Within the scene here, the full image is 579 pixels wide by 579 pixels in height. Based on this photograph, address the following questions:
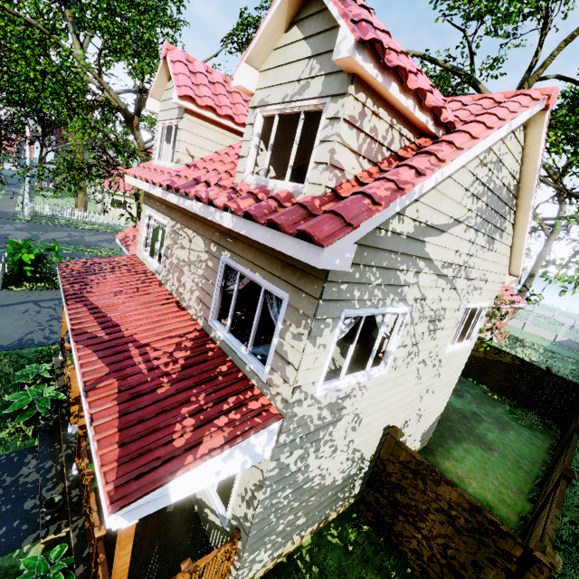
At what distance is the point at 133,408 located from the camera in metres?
3.82

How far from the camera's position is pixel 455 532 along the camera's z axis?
5574 mm

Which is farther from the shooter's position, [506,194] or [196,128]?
[196,128]

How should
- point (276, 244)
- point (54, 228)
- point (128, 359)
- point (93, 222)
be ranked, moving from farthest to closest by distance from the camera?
point (93, 222), point (54, 228), point (128, 359), point (276, 244)

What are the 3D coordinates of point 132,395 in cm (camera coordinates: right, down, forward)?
(-218, 147, 402)

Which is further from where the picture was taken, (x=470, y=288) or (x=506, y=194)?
(x=470, y=288)

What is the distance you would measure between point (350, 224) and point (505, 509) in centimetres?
1057

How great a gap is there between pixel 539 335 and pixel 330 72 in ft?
144

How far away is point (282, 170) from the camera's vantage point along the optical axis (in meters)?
5.40

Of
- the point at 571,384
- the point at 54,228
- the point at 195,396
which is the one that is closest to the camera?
the point at 195,396

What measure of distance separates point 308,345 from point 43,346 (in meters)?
10.9

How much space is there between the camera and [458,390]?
15.1 metres

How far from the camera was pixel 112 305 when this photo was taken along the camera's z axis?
6305mm

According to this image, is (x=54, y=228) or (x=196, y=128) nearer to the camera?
(x=196, y=128)

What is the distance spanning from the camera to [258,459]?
398 centimetres

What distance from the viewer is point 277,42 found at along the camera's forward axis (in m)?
4.16

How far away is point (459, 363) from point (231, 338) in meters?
7.46

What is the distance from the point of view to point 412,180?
11.2 ft

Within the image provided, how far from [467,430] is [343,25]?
13947 millimetres

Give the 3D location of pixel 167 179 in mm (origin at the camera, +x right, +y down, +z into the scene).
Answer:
(-2648, -2392, 6301)

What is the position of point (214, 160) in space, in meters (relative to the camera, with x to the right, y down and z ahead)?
(-1.73, -2.98, 6.70)

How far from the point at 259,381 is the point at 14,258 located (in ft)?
48.4

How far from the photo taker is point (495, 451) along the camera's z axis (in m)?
10.9
